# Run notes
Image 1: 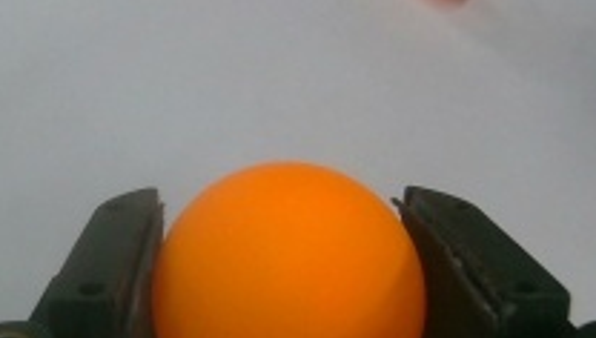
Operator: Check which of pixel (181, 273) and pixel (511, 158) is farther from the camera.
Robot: pixel (511, 158)
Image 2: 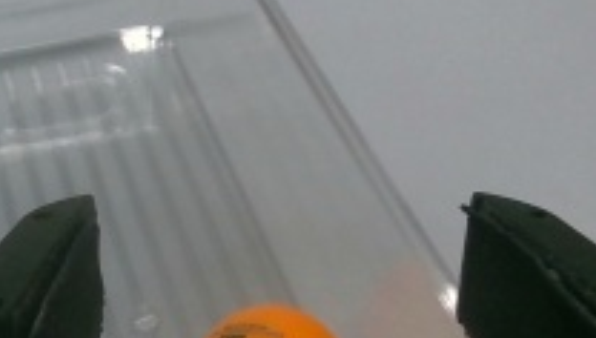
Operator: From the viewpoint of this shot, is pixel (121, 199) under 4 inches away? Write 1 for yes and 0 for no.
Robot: 0
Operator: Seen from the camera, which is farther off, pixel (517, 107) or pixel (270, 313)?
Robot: pixel (517, 107)
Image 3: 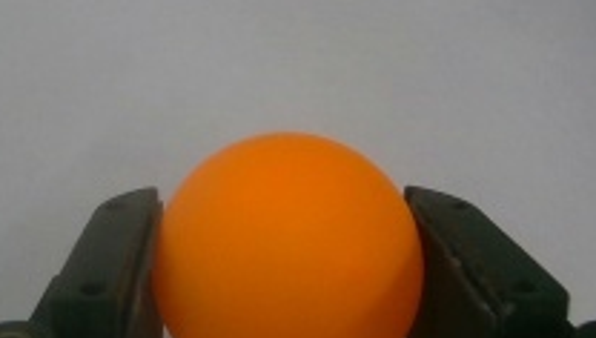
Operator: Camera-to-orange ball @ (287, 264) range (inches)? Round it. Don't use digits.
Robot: three inches
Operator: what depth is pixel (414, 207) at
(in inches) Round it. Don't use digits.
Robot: three inches
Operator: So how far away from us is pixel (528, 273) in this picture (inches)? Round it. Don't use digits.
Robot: three inches
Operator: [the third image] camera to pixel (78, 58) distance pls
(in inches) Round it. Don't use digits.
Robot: seven inches
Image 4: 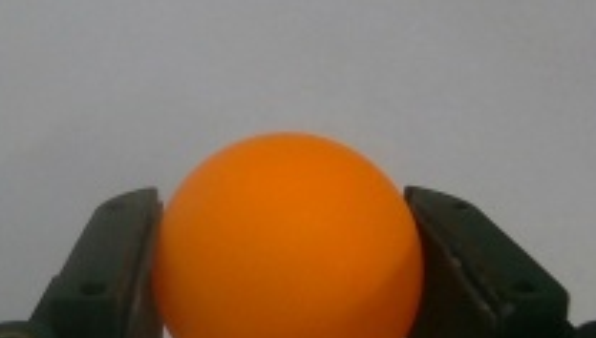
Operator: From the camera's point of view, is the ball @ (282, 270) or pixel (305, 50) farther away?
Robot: pixel (305, 50)
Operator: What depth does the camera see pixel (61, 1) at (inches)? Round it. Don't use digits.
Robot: nine inches
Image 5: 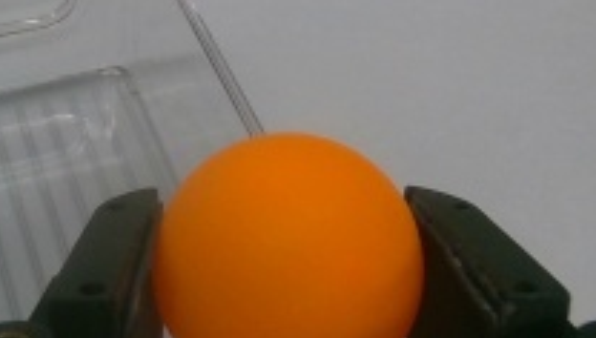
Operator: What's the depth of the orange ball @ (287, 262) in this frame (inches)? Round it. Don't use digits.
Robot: three inches
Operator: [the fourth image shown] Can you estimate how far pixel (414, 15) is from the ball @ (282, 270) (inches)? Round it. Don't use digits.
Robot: nine inches
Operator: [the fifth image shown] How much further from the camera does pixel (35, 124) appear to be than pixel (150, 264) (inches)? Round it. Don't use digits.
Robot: six inches
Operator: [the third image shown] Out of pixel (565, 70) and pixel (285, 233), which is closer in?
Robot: pixel (285, 233)
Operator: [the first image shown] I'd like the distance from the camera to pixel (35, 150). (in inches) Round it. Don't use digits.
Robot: eight inches
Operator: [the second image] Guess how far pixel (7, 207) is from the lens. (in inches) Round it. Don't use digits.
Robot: eight inches
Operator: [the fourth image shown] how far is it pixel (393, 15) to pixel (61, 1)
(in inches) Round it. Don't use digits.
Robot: six inches
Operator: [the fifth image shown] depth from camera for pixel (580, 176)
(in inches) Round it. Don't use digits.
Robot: eleven inches
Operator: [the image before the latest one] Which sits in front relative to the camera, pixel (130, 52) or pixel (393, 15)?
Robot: pixel (130, 52)
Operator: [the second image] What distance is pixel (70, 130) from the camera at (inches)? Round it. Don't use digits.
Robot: nine inches
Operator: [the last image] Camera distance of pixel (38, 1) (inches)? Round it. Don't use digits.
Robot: ten inches
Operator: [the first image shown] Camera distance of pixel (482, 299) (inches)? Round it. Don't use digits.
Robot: three inches
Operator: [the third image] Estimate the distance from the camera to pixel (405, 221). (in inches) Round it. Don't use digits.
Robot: three inches
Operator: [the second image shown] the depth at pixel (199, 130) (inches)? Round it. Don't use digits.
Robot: nine inches
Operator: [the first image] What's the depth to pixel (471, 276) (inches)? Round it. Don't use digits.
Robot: three inches
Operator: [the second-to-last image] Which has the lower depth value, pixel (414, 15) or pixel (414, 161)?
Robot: pixel (414, 161)
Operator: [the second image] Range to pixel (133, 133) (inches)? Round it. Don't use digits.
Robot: nine inches
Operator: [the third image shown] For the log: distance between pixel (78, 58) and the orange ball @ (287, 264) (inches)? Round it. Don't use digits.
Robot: five inches
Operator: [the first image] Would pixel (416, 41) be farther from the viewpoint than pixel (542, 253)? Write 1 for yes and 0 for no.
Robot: 1
